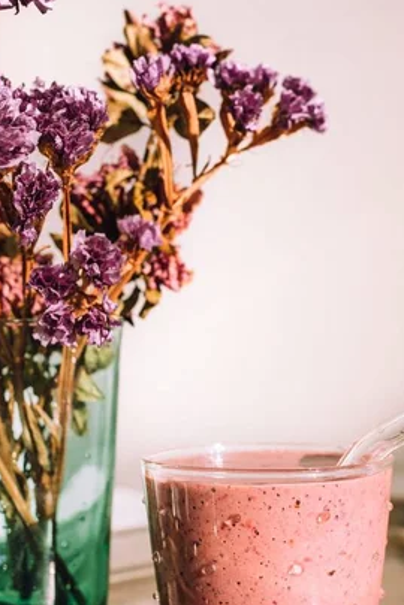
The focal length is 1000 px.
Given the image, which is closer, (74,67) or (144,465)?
(144,465)

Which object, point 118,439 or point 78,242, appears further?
point 118,439

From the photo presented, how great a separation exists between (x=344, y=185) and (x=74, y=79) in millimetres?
467

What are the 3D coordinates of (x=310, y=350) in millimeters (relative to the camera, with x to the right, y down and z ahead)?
(153, 68, 1403)

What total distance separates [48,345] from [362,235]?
0.93m

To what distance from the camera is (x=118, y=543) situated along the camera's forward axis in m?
0.87

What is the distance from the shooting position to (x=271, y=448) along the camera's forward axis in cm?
57

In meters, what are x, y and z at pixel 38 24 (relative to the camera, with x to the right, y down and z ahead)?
(-0.17, -0.29, 1.07)

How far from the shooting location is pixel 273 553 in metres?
0.46

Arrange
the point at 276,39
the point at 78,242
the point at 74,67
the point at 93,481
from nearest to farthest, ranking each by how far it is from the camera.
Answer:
the point at 78,242 → the point at 93,481 → the point at 74,67 → the point at 276,39

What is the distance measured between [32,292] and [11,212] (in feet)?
0.25

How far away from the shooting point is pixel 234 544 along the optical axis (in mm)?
464

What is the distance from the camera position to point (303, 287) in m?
1.38

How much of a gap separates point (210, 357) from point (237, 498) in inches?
32.4

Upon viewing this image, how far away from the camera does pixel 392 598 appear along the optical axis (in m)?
0.72

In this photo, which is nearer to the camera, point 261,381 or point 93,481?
point 93,481

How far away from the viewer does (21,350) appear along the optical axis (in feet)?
1.91

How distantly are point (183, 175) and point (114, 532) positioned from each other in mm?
452

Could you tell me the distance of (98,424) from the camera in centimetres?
62

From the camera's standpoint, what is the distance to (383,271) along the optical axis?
58.6 inches

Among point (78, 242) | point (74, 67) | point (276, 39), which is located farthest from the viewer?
point (276, 39)

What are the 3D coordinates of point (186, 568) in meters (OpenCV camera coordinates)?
(-0.01, 0.13, 0.49)

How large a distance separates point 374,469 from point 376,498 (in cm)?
1
